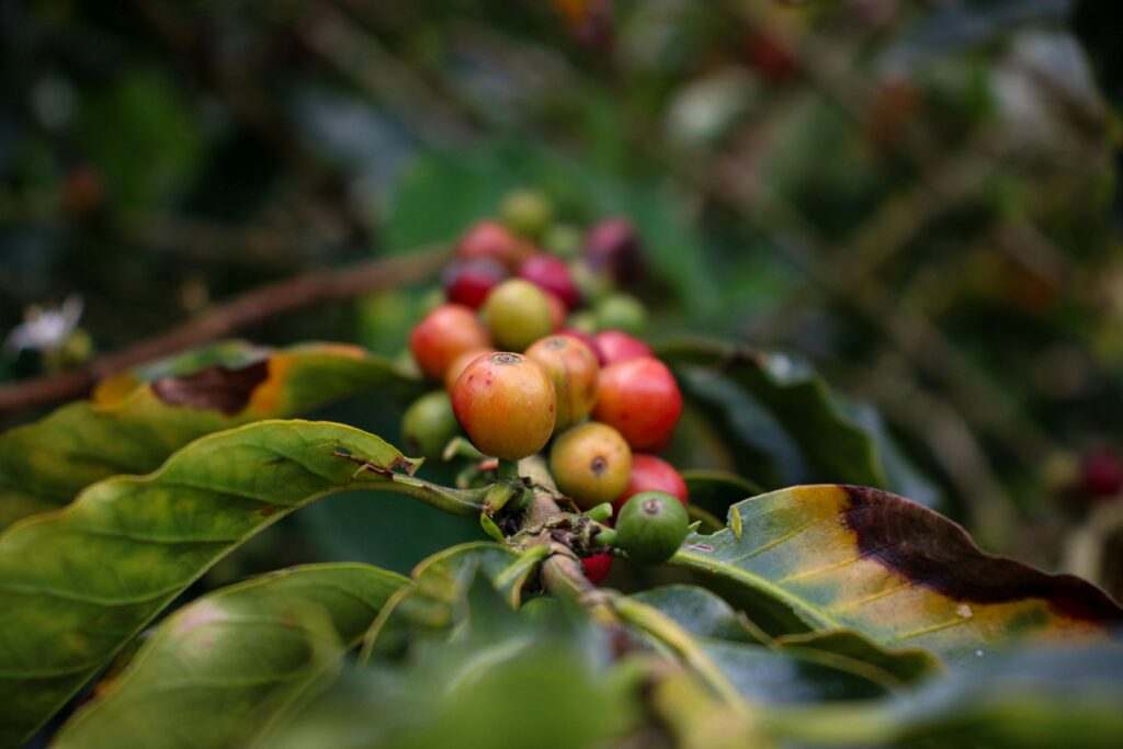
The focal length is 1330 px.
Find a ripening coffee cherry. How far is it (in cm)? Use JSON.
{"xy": [506, 406], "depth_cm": 17.9}
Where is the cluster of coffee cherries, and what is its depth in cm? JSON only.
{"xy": [555, 371], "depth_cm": 19.9}
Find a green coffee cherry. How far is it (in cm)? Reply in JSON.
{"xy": [651, 526], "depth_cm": 17.0}
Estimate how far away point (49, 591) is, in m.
0.17
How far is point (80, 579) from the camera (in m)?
0.17
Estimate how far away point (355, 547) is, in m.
0.27
